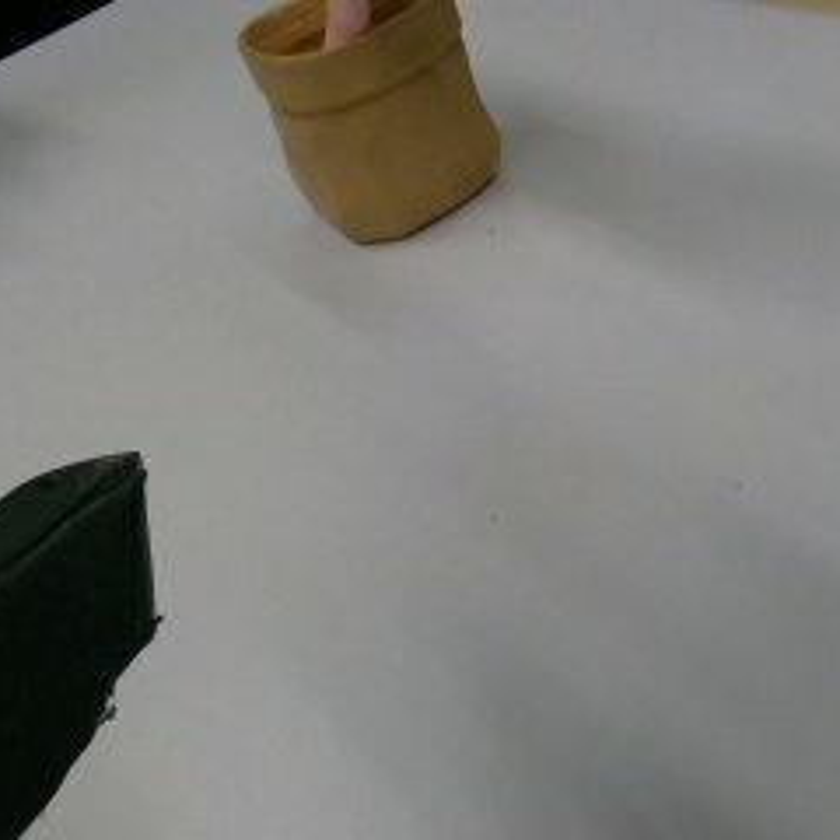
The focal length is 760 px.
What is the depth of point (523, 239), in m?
0.283
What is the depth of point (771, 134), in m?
0.290
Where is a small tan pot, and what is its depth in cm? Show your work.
Location: (390, 138)
Edges: (284, 145), (468, 69)
Size in the image = √((468 − 284)² + (145 − 69)²) = 199 px
Physical size ≈ 7.2 cm
Distance = focal length × physical size ÷ size in the image = 760 × 7.2 ÷ 199 = 27.5 cm
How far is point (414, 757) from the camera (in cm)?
17.4
